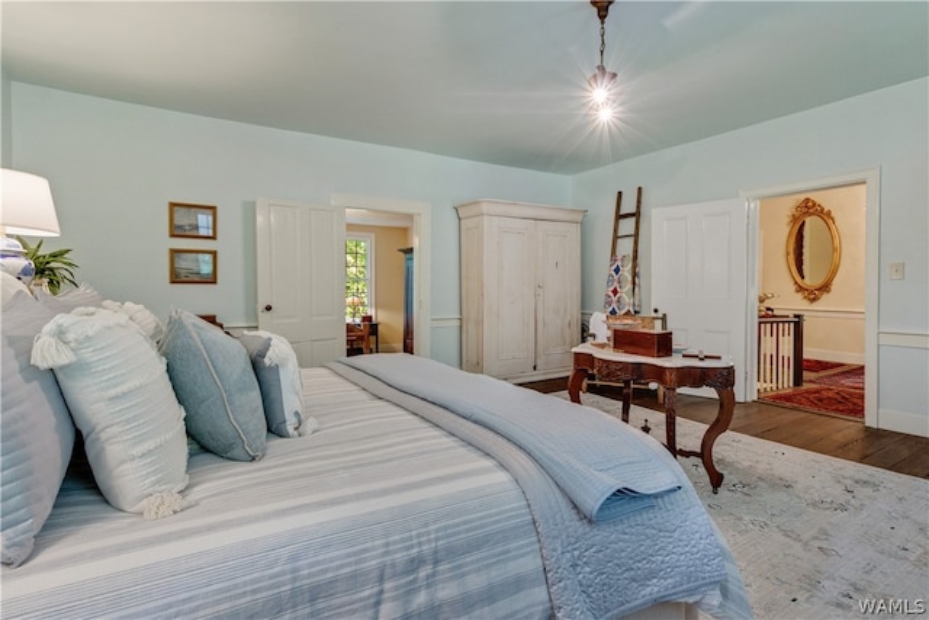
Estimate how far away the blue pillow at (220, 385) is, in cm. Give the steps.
Edge pixels: (190, 312), (241, 461)
Real size: about 40.1 cm
Size in pixels = sqrt((241 - 190)^2 + (461 - 312)^2) = 157 px
Focal length: about 460 px
Distance from the camera = focal length * real size / size in pixels = 460 * 40.1 / 157 = 117.5 cm
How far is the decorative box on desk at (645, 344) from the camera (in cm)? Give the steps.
Edge pixels: (612, 341), (672, 344)
Real size: about 34.3 cm
Size in pixels = sqrt((672 - 612)^2 + (344 - 341)^2) = 60 px
Distance from the camera = focal length * real size / size in pixels = 460 * 34.3 / 60 = 263.0 cm
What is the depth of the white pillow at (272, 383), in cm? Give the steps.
Edge pixels: (260, 330), (295, 437)
Real size: about 33.8 cm
Size in pixels = sqrt((295 - 260)^2 + (437 - 330)^2) = 113 px
Distance from the camera = focal length * real size / size in pixels = 460 * 33.8 / 113 = 137.6 cm
